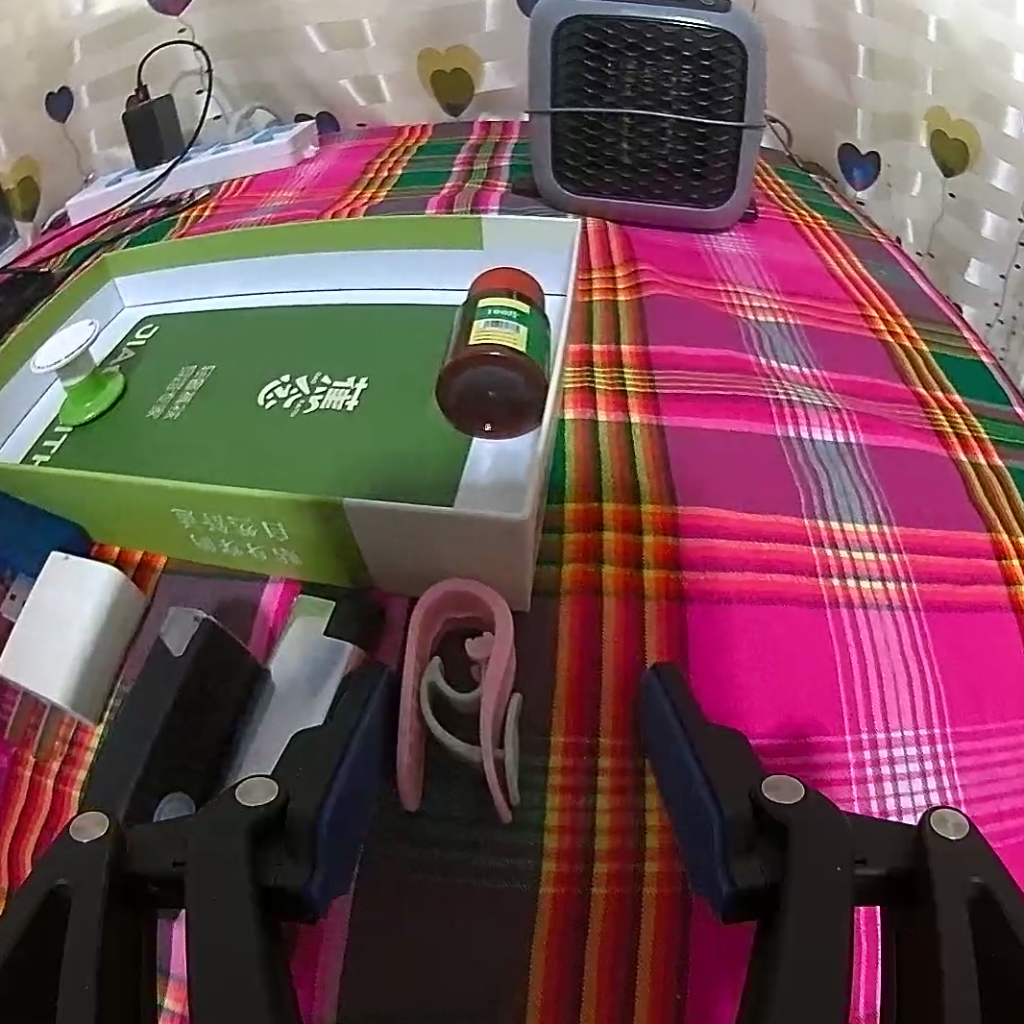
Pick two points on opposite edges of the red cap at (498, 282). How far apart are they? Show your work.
Actual size: about 2.2 cm
Edge pixels: (475, 279), (543, 290)
Size in the image = sqrt((543 - 475)^2 + (290 - 279)^2) = 69 px
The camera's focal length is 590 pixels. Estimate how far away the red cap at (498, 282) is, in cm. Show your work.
Distance = focal length * actual size / size in the image = 590 * 2.2 / 69 = 18.8 cm
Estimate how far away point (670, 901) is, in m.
0.096
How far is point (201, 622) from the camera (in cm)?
10.8
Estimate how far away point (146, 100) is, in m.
0.352
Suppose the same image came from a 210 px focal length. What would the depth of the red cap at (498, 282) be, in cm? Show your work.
Distance = focal length * actual size / size in the image = 210 * 2.2 / 69 = 6.7 cm
